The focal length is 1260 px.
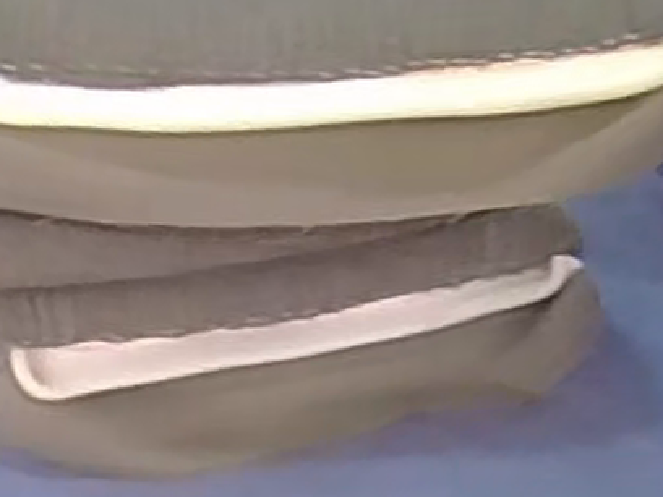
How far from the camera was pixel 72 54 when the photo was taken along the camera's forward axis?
673 mm

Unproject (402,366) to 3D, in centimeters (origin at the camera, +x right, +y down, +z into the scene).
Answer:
(4.8, 8.2, 87.5)

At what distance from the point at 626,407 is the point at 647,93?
0.826 ft

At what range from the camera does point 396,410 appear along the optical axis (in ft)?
2.85

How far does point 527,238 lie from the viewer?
890 millimetres

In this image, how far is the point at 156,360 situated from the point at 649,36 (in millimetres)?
348

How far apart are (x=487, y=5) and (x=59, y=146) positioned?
0.26 metres

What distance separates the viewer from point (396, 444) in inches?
33.24

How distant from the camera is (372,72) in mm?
710

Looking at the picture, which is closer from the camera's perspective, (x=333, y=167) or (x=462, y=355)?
(x=333, y=167)

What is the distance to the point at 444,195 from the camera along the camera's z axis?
74.3 cm

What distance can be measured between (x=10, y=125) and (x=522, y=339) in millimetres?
405

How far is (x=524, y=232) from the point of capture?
888 millimetres

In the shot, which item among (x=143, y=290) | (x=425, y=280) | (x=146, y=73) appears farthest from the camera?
(x=425, y=280)

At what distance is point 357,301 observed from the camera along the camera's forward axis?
0.84 meters

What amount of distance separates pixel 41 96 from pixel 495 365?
38.6 cm

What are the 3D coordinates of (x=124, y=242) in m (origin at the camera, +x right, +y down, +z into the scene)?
(-0.120, -0.004, 0.720)

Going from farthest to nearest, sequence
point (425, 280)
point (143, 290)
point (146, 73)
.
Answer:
point (425, 280) → point (143, 290) → point (146, 73)

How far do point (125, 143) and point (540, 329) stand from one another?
0.35 m

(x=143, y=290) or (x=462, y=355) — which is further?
(x=462, y=355)

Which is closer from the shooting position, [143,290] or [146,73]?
[146,73]

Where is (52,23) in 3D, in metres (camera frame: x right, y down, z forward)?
(-0.150, -0.121, 0.670)

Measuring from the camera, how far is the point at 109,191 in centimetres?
69.4
